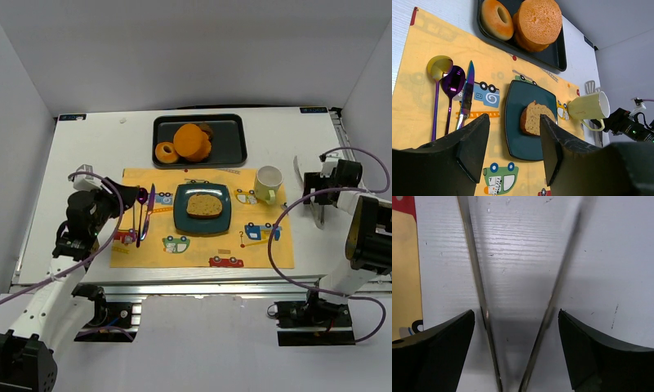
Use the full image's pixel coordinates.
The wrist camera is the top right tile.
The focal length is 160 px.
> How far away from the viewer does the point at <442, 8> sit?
Its depth is about 30.8 cm.
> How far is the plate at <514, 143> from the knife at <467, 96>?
Best guess: 13.7 cm.
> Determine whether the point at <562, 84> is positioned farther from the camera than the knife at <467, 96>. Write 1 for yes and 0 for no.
1
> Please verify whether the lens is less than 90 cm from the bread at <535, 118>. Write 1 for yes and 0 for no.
1
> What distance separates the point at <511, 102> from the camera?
35.3 cm or so.
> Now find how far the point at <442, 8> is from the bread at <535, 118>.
Roughly 29.7 cm in a straight line.
